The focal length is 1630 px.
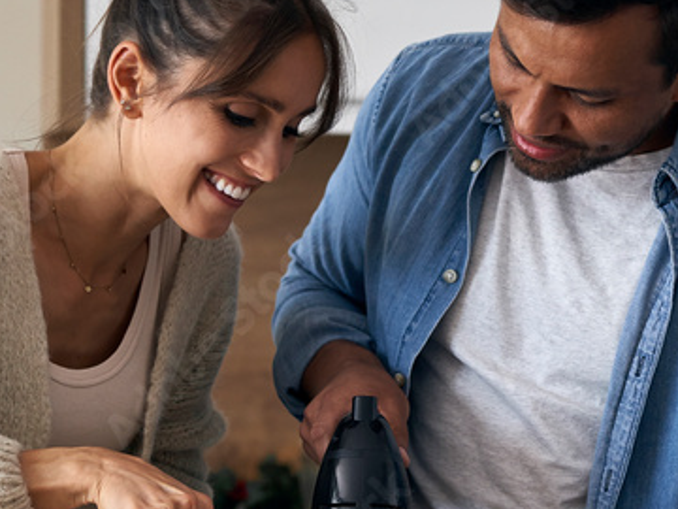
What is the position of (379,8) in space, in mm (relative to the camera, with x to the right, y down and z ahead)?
(67, -404, 2707)

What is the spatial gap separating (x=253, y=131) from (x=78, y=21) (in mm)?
1294

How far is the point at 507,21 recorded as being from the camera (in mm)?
1470

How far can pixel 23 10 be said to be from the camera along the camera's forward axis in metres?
3.14

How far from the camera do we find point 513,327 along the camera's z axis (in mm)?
1654

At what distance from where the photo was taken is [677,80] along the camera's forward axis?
1.55m

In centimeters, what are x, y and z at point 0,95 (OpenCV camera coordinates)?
(-64, -30, 313)

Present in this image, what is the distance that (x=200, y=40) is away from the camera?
4.83 feet

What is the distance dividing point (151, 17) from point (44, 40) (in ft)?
4.77

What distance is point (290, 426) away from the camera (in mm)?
3025

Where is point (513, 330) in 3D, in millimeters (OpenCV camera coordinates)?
(178, 78, 1652)

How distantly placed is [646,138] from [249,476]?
1.52m

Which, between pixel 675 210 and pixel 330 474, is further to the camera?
pixel 675 210

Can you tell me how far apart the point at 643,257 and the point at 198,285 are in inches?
17.5

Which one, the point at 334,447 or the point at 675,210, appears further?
the point at 675,210

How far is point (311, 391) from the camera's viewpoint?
64.9 inches

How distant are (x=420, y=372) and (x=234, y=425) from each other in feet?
4.66

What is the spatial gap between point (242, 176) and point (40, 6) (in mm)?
1751

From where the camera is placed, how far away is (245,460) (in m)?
3.04

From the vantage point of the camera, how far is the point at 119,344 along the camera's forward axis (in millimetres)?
1576
